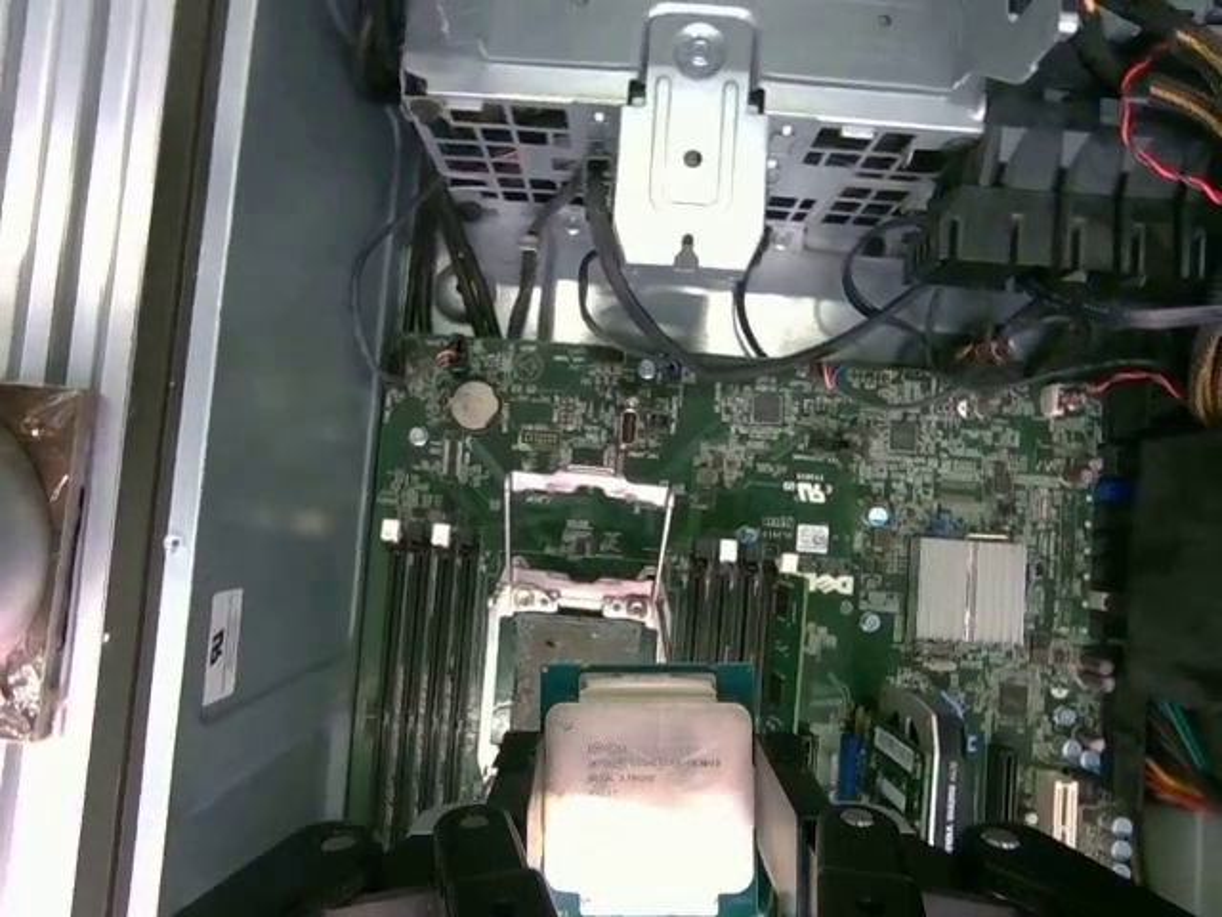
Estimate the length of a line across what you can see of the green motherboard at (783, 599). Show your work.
True span ≈ 30.1 cm
Opposite edges: (366, 586), (1087, 609)
Span in the image = sqrt((1087 - 366)^2 + (609 - 586)^2) = 721 px
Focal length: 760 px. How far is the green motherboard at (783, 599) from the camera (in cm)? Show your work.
Distance from the camera = focal length * true span / span in the image = 760 * 30.1 / 721 = 31.7 cm
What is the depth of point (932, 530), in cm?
31.5
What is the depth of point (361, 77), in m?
0.264
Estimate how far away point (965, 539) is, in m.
0.310
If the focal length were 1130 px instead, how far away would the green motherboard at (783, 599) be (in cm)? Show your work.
Distance from the camera = focal length * true span / span in the image = 1130 * 30.1 / 721 = 47.2 cm
